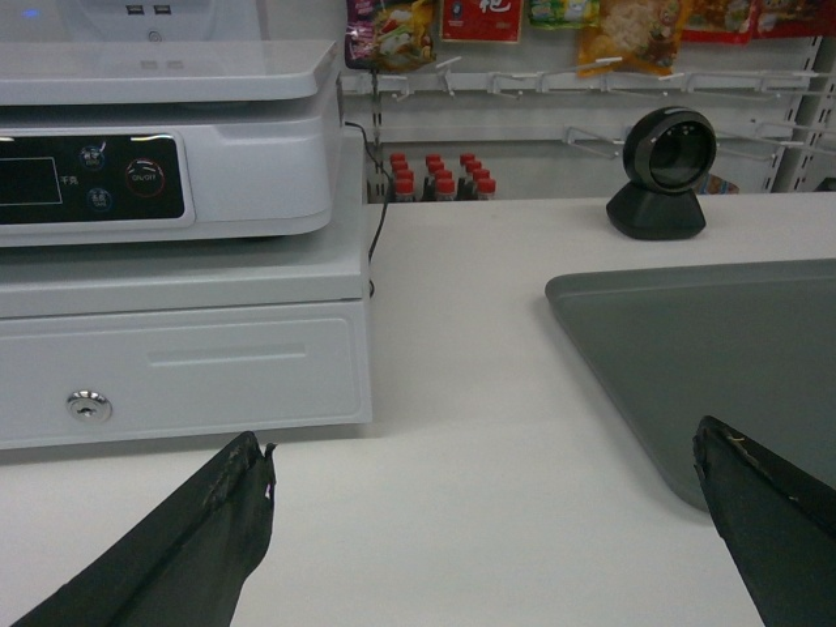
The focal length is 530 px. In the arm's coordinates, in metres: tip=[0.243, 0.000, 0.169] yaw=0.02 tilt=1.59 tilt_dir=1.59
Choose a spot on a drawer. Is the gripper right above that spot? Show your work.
Drawer: pixel (171, 261)
Spot straight below the gripper: below the picture
Offset right in the picture ≈ -0.138 m
Offset up in the picture ≈ 0.176 m
Picture right, in the arm's axes = (cos(yaw), sin(yaw)) = (cos(0.02), sin(0.02)) = (1.000, 0.020)
Picture up, in the arm's axes = (-sin(yaw), cos(yaw)) = (-0.020, 1.000)
Move = offset right * picture right + offset up * picture up = -0.138 * (1.000, 0.020) + 0.176 * (-0.020, 1.000) = (-0.142, 0.173) m
Goal = tip + move = (0.243, 0.000) + (-0.142, 0.173) = (0.101, 0.173) m
Length of the move = sqrt((-0.142)^2 + 0.173^2) = 0.224 m
Lined up (within 0.02 m)? 0.224 >= 0.02, so no
